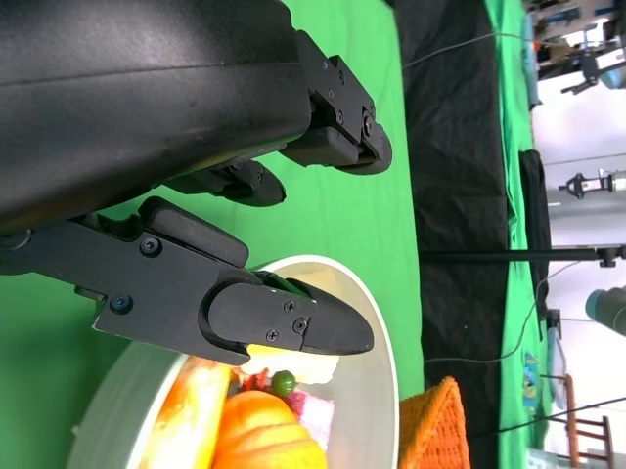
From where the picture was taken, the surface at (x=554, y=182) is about 1815 mm away.
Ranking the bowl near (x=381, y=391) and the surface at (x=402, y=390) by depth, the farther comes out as the surface at (x=402, y=390).
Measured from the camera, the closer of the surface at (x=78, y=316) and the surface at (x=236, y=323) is the surface at (x=236, y=323).
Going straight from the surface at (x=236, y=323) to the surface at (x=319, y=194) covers 262 mm.
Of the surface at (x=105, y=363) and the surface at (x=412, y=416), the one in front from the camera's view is the surface at (x=105, y=363).
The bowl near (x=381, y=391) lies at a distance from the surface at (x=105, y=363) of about 161 mm.
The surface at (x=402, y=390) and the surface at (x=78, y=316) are 415 mm apart.
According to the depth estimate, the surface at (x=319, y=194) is 362 mm from the camera.
